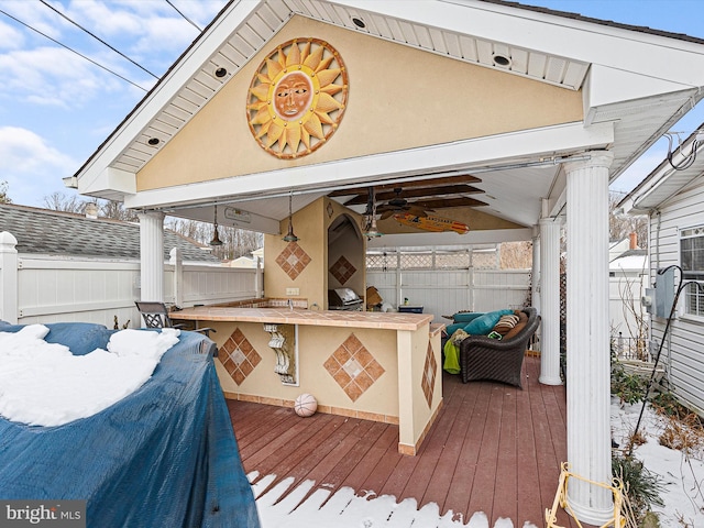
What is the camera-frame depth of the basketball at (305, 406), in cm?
426.2
